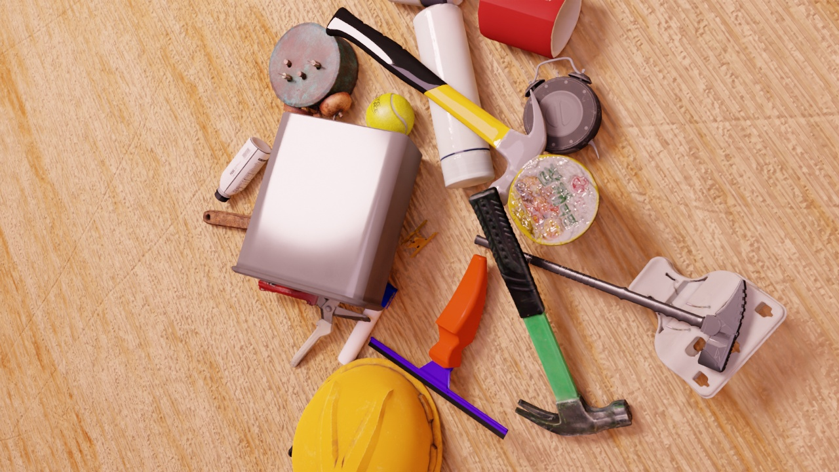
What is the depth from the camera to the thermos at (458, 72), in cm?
77.7
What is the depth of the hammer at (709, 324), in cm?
69.5
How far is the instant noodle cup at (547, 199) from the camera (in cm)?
69.7
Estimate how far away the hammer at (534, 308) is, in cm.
71.0
